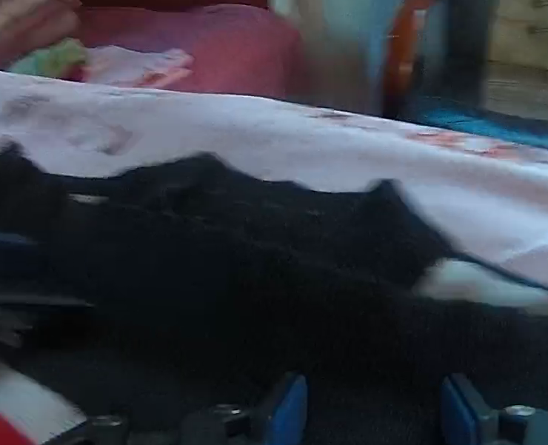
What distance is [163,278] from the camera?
0.663ft

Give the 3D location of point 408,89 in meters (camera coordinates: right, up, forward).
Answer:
(0.265, 0.272, 1.070)

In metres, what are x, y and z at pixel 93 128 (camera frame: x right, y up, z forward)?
(-0.115, 0.059, 0.331)

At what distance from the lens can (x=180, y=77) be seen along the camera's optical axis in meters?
1.226

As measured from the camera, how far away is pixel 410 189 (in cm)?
23.5

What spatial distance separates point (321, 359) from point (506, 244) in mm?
92

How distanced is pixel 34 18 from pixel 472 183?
5.451 ft

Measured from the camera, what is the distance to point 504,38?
3.880ft

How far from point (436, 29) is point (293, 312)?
1.254 meters

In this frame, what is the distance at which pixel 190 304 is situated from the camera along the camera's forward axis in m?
0.191

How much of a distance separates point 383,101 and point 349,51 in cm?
56.1

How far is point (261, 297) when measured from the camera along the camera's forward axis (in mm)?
186

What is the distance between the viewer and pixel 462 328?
0.164 meters

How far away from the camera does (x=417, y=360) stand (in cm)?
15.9

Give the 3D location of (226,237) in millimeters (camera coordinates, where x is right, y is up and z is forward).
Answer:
(-18, -5, 207)

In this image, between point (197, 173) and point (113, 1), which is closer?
point (197, 173)

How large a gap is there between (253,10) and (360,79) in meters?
0.382

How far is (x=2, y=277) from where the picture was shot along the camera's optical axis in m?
0.214

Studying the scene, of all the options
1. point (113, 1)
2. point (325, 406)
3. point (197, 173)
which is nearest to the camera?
point (325, 406)

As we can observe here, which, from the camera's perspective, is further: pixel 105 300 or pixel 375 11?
pixel 375 11

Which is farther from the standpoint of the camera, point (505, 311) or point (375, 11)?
point (375, 11)

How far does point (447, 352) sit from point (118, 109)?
0.858 ft

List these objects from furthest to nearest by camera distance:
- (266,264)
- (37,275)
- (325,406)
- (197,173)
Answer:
1. (197,173)
2. (37,275)
3. (266,264)
4. (325,406)
